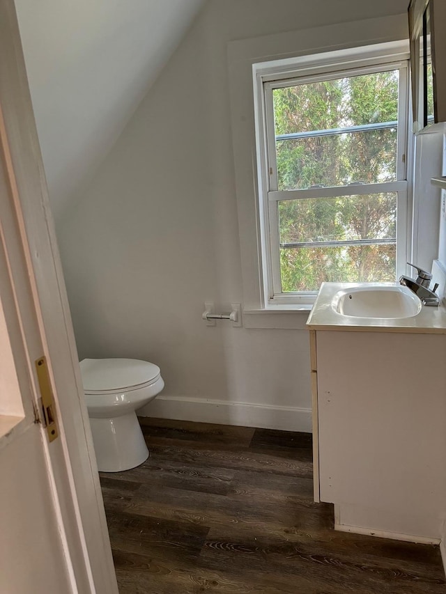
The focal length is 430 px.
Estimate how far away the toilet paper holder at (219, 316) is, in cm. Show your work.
Endpoints: (202, 314), (241, 316)
Actual size ≈ 21.2 cm
Apparent size = √((241 − 202)² + (316 − 314)²) = 39 px
Distance from the camera = focal length × actual size / apparent size = 430 × 21.2 / 39 = 233.7 cm
